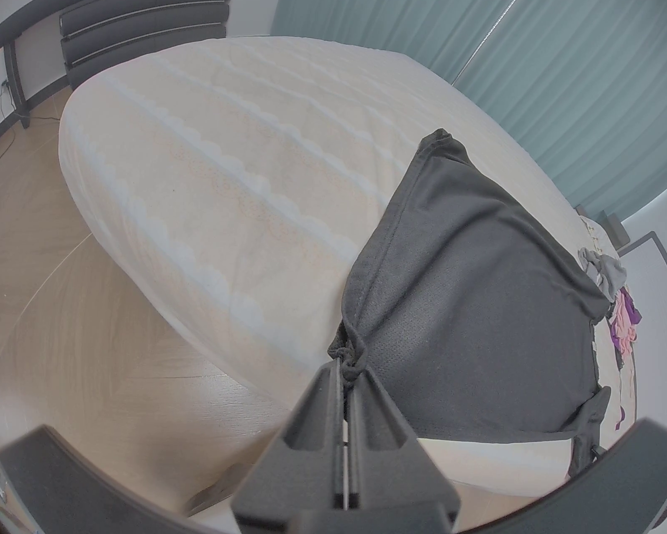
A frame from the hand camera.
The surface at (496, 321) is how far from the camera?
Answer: 0.174 metres
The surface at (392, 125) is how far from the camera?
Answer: 0.276 metres
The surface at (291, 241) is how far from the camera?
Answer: 0.149 metres
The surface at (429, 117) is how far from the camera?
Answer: 0.362 metres
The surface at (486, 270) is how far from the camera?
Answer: 0.195 metres
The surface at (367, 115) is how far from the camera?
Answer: 0.264 metres
